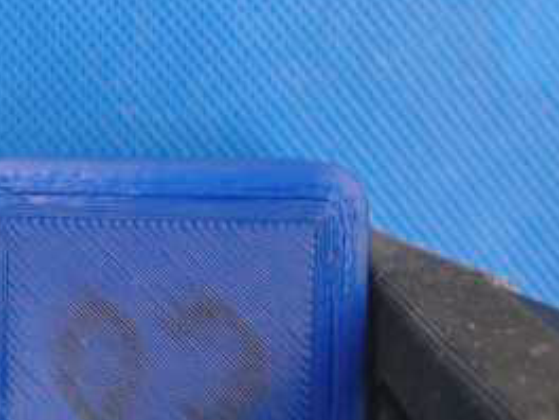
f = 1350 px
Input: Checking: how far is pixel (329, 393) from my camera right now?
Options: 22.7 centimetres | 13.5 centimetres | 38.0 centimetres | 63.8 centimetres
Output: 13.5 centimetres
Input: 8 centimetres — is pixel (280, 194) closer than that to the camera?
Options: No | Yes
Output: No
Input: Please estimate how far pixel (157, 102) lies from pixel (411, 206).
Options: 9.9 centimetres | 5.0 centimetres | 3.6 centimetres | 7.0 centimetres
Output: 3.6 centimetres
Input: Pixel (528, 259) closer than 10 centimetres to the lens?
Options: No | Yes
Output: No
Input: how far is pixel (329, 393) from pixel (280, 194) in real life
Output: 2.0 centimetres
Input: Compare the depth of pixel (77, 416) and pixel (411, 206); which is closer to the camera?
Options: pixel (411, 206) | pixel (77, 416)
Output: pixel (77, 416)
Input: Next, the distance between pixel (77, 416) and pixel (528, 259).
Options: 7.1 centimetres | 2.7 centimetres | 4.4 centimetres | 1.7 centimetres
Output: 7.1 centimetres
